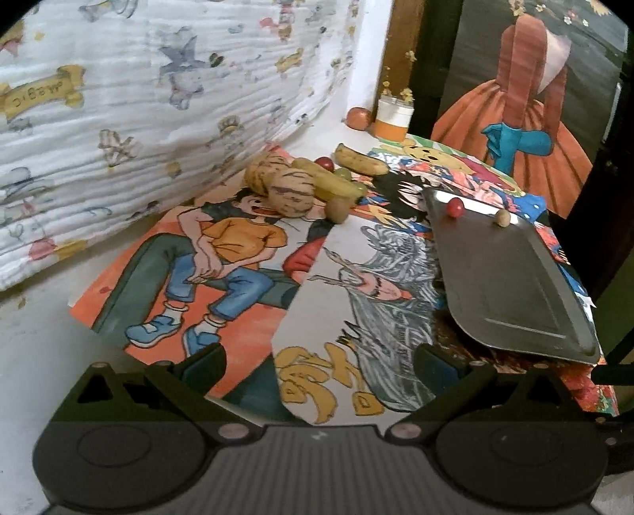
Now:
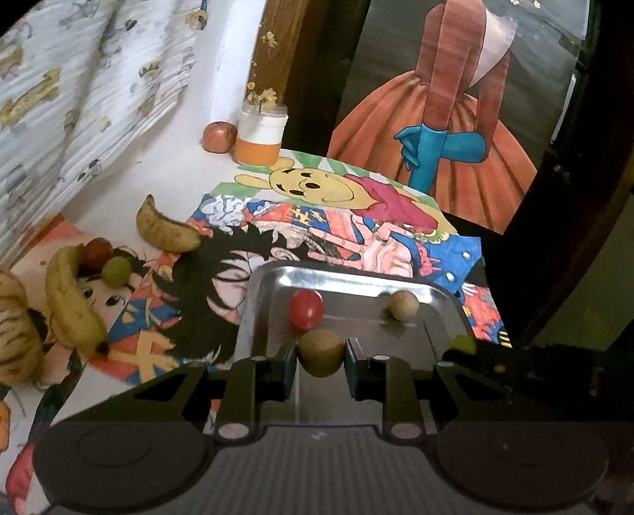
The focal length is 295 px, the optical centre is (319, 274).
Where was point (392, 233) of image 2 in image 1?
[490, 187]
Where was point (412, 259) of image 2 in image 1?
[503, 203]
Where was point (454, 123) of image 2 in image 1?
[526, 123]
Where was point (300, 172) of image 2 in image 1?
[421, 149]
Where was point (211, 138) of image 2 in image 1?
[354, 118]
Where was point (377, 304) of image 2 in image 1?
[487, 217]
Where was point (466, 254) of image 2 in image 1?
[536, 206]
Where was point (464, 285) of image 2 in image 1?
[535, 222]
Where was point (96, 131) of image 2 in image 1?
[306, 95]
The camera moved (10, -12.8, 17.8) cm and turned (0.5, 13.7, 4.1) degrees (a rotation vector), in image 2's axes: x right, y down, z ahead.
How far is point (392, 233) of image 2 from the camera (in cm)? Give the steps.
In image 1: (490, 187)
Lens distortion: too large to triangulate
Depth by eye ≈ 35.2 cm
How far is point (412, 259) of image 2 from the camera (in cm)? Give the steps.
In image 1: (503, 203)
Lens distortion: too large to triangulate
Depth by eye ≈ 33.3 cm
